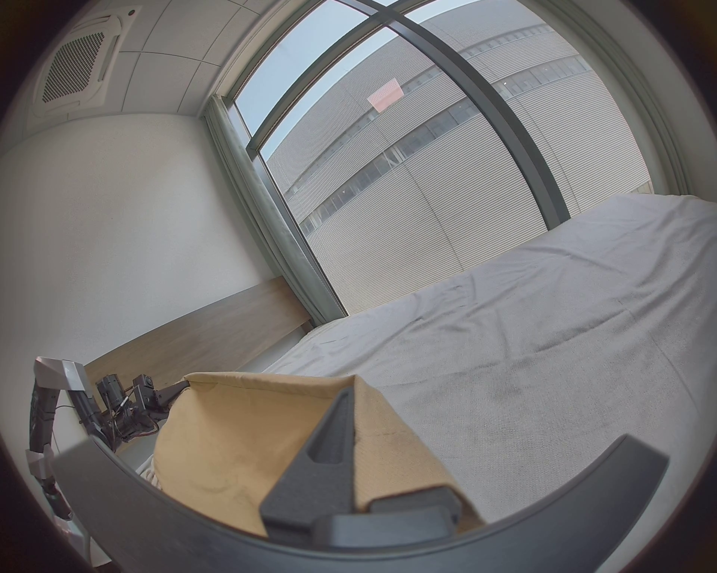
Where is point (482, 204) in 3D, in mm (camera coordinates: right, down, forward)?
(643, -427, 841)

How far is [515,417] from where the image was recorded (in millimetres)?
157

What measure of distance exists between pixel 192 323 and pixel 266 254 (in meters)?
0.744

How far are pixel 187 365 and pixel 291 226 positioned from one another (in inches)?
43.59

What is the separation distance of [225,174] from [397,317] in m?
1.847

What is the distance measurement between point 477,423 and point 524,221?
3.414 feet

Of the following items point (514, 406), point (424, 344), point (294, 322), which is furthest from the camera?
point (294, 322)

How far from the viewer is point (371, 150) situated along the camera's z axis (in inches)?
39.39

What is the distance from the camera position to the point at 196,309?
90.6 cm

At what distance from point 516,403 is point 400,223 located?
1035 mm

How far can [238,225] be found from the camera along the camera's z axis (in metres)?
1.329

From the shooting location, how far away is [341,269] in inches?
52.83

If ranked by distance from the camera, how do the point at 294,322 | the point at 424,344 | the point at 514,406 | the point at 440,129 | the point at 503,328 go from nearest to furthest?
the point at 514,406 → the point at 503,328 → the point at 424,344 → the point at 440,129 → the point at 294,322

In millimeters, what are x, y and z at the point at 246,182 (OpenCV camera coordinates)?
(-835, -781, 1212)

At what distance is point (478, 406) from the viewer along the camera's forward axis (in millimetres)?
207

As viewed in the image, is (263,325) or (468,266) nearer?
(468,266)

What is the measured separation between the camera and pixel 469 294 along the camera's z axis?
21.46 inches

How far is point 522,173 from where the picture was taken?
27.05 inches

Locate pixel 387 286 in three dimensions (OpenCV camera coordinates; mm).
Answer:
(190, -3, 1223)

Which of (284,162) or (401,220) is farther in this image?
(284,162)

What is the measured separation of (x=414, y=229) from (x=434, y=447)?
1030 millimetres

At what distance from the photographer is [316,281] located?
127.8cm

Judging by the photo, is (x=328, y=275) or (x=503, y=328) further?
(x=328, y=275)
